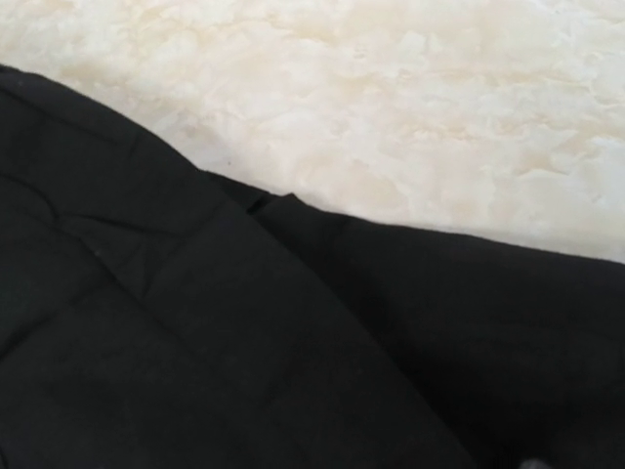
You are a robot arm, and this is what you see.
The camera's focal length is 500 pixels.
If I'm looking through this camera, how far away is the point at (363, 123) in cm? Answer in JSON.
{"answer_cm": 24.7}
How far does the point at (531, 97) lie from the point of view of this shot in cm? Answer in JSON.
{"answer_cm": 24.5}
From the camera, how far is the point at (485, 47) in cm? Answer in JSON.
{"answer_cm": 26.1}
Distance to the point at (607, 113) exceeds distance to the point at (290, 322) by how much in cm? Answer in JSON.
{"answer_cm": 5.8}
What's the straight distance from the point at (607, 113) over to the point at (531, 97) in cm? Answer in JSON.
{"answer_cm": 4.3}
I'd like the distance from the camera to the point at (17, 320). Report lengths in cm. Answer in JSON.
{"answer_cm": 19.0}
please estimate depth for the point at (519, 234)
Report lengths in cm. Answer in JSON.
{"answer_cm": 21.5}
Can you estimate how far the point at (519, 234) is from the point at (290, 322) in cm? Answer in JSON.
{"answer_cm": 11.2}
